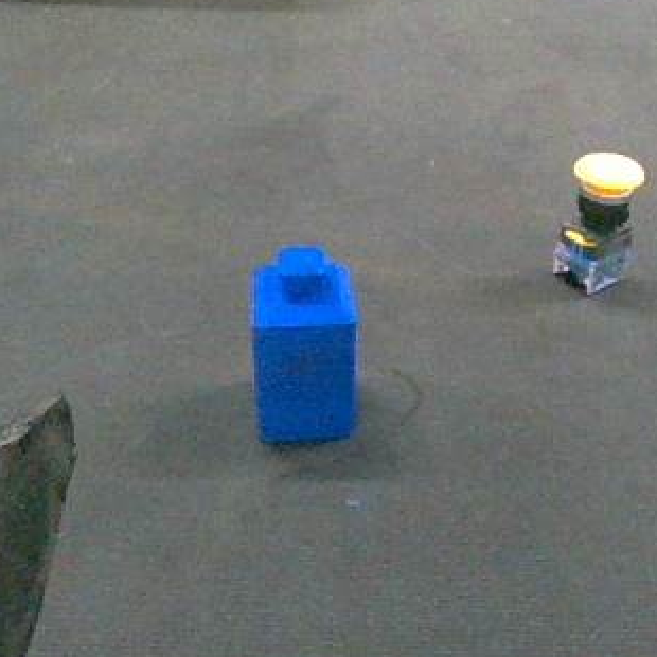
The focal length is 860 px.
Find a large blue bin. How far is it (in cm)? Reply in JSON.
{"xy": [302, 293], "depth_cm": 38.1}
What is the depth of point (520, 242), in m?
0.570
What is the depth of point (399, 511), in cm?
37.3
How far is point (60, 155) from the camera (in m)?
0.680
